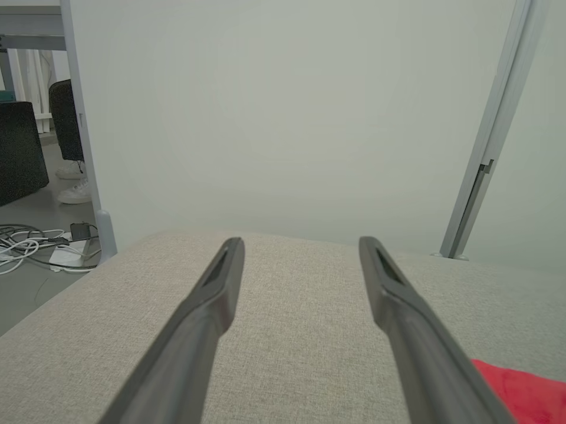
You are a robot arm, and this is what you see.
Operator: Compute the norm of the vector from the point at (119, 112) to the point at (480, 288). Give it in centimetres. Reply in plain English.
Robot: The real-world distance between the point at (119, 112) and the point at (480, 288) is approximately 84.2 cm.
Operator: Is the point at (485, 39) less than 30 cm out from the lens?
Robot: no
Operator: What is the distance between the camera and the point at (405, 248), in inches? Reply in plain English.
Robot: The point at (405, 248) lies at roughly 29.7 in from the camera.
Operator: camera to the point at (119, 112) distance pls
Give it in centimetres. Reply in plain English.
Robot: The distance from the camera to the point at (119, 112) is 73.7 cm.
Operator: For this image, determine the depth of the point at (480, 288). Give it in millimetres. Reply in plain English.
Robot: The estimated depth of the point at (480, 288) from the camera is 370 mm.
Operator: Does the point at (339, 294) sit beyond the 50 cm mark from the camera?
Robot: no
